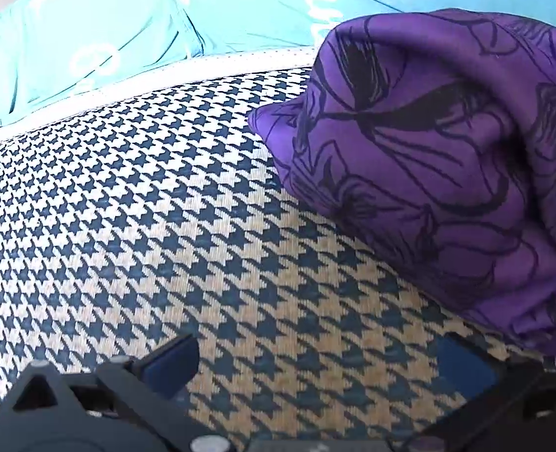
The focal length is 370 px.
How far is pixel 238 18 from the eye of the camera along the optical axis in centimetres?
35.5

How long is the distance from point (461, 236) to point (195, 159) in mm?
219

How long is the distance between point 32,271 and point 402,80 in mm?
293

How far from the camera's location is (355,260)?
0.216 meters

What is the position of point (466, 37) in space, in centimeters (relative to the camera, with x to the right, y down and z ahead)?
(7.1, -7.6, 11.6)

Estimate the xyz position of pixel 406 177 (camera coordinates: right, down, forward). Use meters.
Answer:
(0.050, -0.020, 0.138)

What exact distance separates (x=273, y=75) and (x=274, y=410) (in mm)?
314

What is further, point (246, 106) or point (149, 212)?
point (246, 106)

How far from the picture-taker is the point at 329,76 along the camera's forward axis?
0.494 ft

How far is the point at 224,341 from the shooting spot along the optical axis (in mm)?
197

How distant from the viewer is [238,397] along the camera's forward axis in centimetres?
17.5

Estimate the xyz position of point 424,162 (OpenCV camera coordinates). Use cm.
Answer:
(5.6, -2.5, 13.2)

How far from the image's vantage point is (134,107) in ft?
1.202

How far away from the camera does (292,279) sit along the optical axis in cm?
21.4

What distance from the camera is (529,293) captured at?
13.5 centimetres

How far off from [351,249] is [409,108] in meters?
0.108

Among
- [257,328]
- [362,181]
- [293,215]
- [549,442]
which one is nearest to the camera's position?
[549,442]

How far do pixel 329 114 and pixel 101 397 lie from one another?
138 mm

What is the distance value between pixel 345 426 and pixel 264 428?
40 millimetres

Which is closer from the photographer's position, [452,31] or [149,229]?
[452,31]

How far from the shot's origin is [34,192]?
1.025ft

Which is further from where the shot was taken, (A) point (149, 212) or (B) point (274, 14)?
(B) point (274, 14)

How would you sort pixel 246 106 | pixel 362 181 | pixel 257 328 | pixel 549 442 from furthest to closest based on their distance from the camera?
1. pixel 246 106
2. pixel 257 328
3. pixel 362 181
4. pixel 549 442
